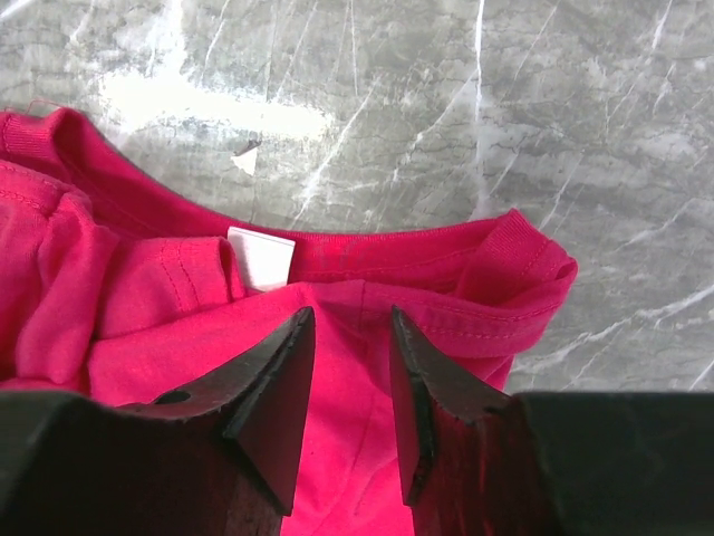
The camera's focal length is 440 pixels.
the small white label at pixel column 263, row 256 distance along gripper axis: 2.6 cm.
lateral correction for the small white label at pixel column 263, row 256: Left: 3.3 cm.
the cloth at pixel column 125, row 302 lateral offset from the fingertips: Left: 8.1 cm.
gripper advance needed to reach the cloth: 0.8 cm.
